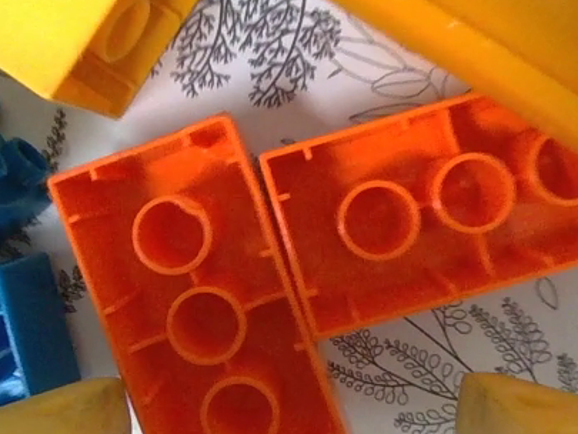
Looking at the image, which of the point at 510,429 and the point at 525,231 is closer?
the point at 510,429

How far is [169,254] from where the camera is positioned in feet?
0.313

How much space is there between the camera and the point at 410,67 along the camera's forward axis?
109 mm

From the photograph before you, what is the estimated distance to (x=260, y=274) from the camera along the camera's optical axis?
103mm

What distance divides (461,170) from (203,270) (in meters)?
0.047

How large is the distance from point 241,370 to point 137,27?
6.3cm

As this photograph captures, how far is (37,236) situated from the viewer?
11.4 cm

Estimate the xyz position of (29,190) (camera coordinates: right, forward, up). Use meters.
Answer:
(-0.049, 0.104, 0.005)

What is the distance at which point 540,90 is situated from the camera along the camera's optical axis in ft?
0.244

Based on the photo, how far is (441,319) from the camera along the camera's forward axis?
0.113 metres

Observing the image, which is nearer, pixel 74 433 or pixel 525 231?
pixel 74 433

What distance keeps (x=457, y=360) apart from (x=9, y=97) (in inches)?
4.15

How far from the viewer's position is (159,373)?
0.100 metres

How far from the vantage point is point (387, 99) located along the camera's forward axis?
11.0 centimetres

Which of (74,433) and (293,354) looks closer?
(74,433)

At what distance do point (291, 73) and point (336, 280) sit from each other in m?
0.042

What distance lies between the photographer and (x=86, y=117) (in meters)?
0.112

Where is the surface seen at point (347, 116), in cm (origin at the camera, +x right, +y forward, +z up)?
(1.2, 11.1, 2.0)

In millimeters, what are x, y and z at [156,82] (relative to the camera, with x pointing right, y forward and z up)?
(-27, 111, 27)

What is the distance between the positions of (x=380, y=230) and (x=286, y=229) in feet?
0.057

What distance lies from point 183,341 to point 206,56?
56 mm
